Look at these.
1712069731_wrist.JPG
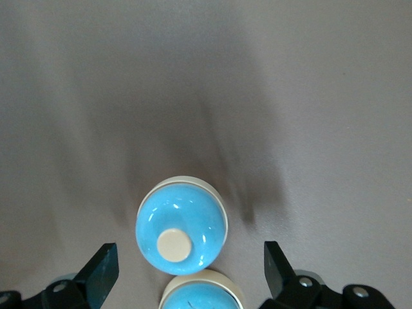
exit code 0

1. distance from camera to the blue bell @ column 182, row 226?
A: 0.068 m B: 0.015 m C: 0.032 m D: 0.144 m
D
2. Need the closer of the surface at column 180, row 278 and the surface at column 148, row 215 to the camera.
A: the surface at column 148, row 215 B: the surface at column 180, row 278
A
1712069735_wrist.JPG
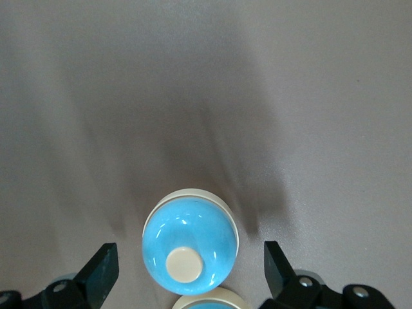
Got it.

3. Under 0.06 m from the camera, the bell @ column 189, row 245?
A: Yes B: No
B
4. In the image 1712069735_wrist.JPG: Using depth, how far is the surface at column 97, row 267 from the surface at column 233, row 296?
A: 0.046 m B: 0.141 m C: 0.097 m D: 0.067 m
C
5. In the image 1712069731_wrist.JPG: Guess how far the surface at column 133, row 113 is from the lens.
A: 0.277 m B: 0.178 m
B
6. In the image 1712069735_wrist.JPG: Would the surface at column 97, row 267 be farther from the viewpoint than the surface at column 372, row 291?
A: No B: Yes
B
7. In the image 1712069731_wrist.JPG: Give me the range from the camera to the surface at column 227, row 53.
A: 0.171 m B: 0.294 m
A
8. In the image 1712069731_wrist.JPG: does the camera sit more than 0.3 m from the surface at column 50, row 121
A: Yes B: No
B
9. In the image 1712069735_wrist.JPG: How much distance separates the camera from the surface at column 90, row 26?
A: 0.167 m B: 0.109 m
A
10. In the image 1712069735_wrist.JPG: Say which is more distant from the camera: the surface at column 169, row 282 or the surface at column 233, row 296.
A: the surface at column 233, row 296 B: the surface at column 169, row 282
A
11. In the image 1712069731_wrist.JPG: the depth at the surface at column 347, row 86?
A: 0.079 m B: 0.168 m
B
